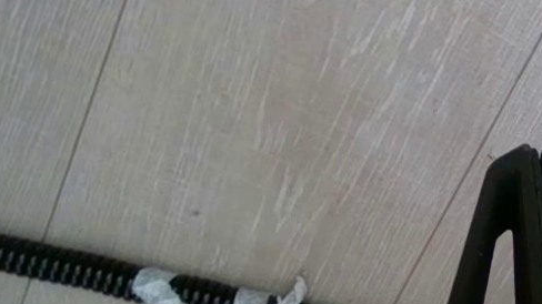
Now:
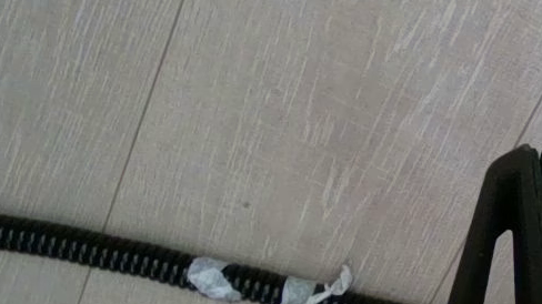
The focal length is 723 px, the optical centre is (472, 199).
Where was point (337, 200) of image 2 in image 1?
[290, 209]
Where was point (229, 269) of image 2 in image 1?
[177, 280]
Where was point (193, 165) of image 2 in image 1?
[139, 172]
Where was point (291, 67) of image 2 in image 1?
[242, 71]
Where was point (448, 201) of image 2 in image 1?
[406, 211]
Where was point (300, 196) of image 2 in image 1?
[252, 205]
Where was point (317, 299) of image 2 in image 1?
out of view
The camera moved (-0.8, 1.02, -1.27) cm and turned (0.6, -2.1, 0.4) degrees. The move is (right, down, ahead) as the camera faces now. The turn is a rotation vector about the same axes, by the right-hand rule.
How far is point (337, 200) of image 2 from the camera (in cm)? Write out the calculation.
Same point in image 1: (290, 209)
Lens distortion: small
Without the rotation = (290, 209) rotated by (-0.6, 2.1, -0.4) degrees = (318, 218)
Parallax in x = 318 − 337 = -19 px
Pixels from centre = 318 − 472 = -154 px
Depth = (focal length × move right − pixels from centre × move ahead) / parallax = (723 × (-0.8) − (-154) × (-1.27)) / (-19) = (-578.4 − 195.58) / (-19) = -773.98 / (-19) = 40.7 cm
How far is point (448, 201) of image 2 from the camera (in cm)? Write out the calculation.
Same point in image 1: (406, 211)
Lens distortion: small
Without the rotation = (406, 211) rotated by (-0.6, 2.1, -0.4) degrees = (433, 219)
Parallax in y = 219 − 201 = 18 px
Pixels from centre = 219 − 199 = 20 px
Depth = (focal length × move down − pixels from centre × move ahead) / parallax = (723 × 1.02 − 20 × (-1.27)) / 18 = (737.46 − (-25.4)) / 18 = 762.86 / 18 = 42.4 cm
